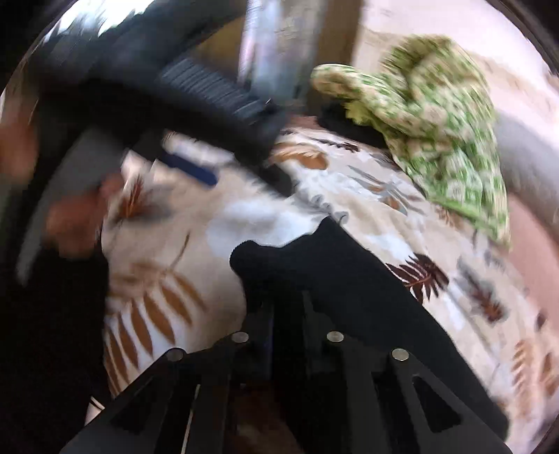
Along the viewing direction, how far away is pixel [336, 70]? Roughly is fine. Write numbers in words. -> Seventeen inches.
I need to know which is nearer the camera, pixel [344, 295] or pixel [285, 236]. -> Pixel [344, 295].
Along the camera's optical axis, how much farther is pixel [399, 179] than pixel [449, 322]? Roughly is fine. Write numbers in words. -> Nine inches.
